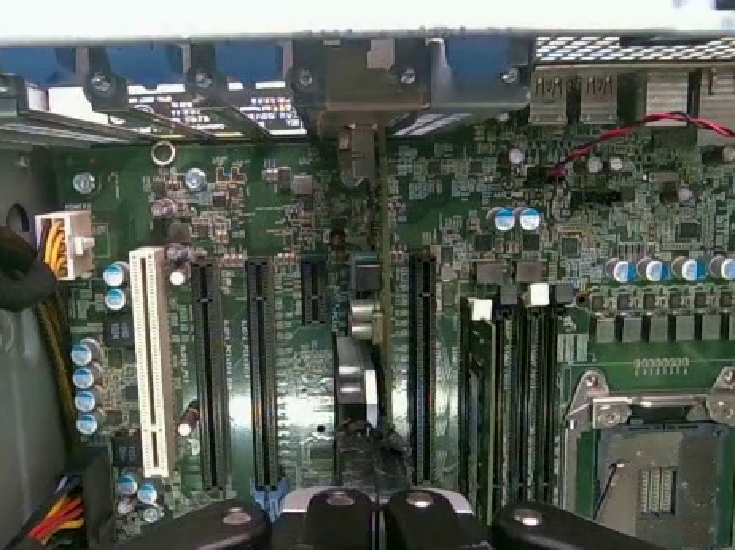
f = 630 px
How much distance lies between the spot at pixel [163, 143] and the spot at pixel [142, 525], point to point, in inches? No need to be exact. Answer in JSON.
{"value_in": 6}

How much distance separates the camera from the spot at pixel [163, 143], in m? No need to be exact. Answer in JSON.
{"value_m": 0.23}

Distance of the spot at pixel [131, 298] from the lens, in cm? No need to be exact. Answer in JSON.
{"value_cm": 23}

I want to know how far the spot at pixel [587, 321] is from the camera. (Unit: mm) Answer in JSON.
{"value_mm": 248}

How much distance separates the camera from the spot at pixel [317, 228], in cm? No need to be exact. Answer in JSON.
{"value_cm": 24}

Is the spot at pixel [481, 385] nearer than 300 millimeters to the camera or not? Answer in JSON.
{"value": true}

